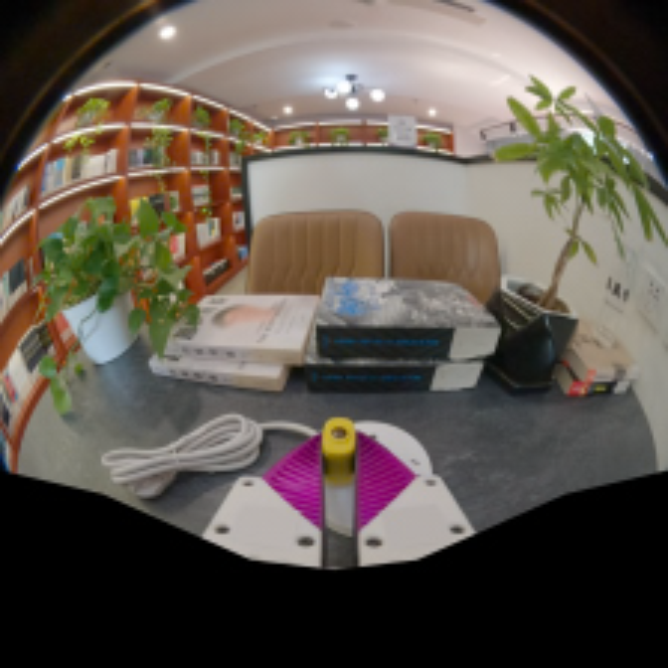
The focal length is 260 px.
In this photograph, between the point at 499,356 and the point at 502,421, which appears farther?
the point at 499,356

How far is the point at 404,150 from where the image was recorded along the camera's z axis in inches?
39.47

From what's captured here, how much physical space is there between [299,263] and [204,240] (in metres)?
2.24

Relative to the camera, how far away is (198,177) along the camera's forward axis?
6.869 ft

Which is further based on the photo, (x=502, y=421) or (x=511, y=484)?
(x=502, y=421)

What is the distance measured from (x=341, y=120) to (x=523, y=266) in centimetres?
423.9

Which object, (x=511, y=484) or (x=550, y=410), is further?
(x=550, y=410)

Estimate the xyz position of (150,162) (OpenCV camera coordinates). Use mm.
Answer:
(-1480, -1373, 1309)

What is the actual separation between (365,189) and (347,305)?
3.570 feet

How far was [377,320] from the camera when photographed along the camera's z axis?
26.0 cm

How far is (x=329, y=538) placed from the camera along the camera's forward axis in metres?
0.15

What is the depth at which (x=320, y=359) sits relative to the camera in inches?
10.90

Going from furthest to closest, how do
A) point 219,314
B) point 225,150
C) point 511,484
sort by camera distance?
point 225,150, point 219,314, point 511,484

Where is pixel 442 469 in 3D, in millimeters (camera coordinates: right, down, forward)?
(98, 124, 199)

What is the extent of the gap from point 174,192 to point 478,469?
2700 mm

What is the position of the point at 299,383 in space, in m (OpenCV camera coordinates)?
(-0.042, 0.060, 0.309)

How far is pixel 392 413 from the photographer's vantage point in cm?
26.4

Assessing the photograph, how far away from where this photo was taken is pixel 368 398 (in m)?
0.28

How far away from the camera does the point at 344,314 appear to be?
0.27m

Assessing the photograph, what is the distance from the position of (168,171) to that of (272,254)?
1.90m

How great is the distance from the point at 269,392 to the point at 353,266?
1.787ft

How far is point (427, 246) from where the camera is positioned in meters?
0.77

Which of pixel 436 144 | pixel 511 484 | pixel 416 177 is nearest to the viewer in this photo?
pixel 511 484
